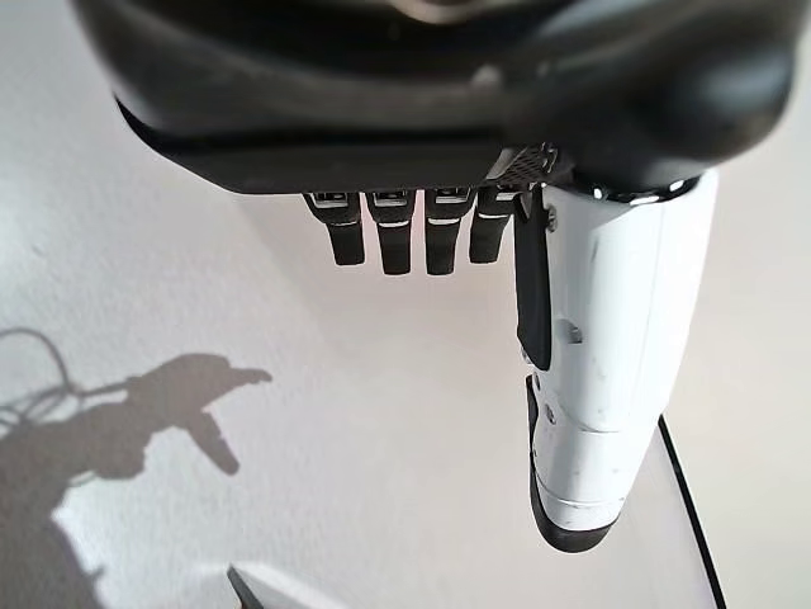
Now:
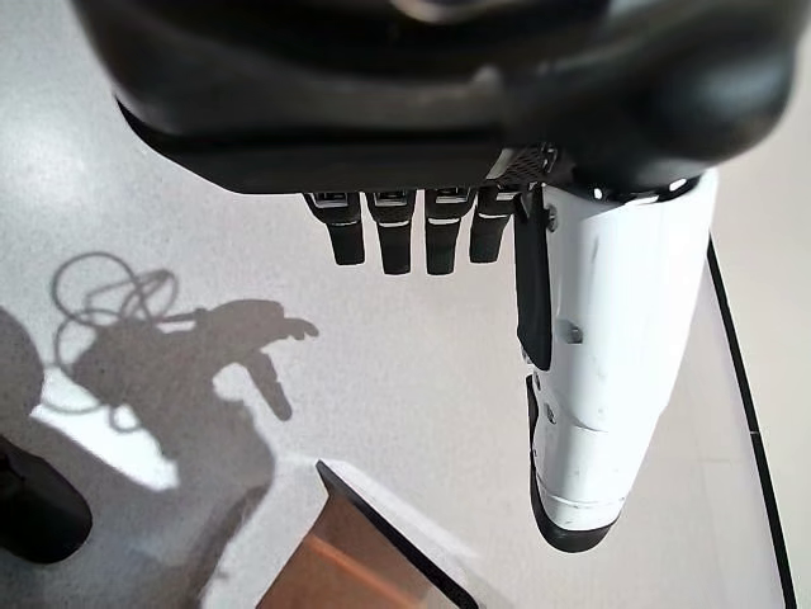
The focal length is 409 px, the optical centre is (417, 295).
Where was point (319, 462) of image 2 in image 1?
[231, 569]
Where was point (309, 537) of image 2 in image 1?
out of view
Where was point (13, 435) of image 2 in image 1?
out of view
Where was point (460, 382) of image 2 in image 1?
[387, 456]
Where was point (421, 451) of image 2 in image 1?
[347, 537]
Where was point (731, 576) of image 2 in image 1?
out of view
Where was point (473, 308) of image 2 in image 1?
[398, 378]
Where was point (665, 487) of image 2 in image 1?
[601, 537]
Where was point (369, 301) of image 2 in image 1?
[288, 382]
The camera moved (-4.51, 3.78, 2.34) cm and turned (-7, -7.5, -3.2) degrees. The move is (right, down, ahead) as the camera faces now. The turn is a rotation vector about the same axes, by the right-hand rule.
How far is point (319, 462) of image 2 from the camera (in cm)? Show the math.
Same point in image 1: (231, 569)
Lens distortion: small
With the camera's turn undone = (231, 569) rotated by (7, 7.5, 3.2) degrees = (290, 483)
Parallax in x = 290 - 319 = -29 px
Pixels from centre = 290 - 417 = -127 px
Depth = (focal length * move right - pixels from centre * move ahead) / parallax = (409 * (-4.51) - (-127) * 2.34) / (-29) = (-1844.59 - (-297.18)) / (-29) = -1547.41 / (-29) = 53.4 cm
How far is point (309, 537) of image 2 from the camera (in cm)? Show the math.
Same point in image 1: out of view, so can't triangulate
Estimated depth: about 50.5 cm
